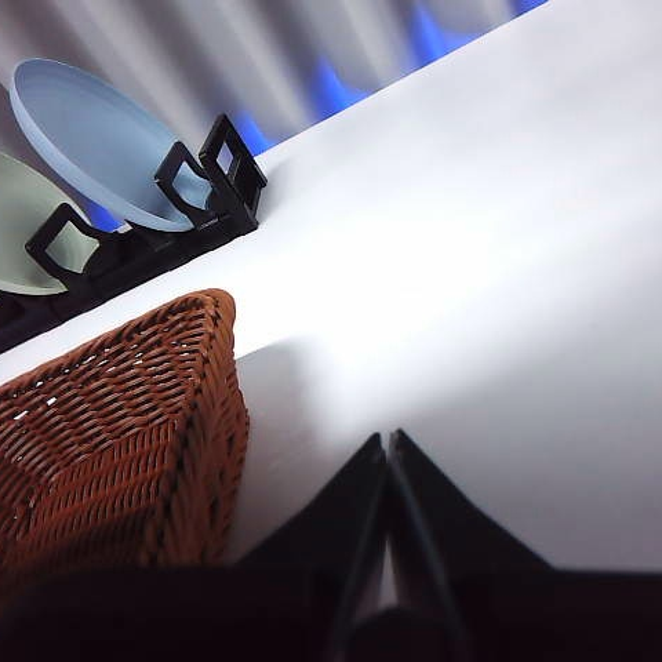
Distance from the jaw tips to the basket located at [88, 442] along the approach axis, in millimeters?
218 millimeters
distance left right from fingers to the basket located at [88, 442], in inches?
Left: 7.0 inches
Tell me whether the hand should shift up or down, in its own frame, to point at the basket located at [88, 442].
Down
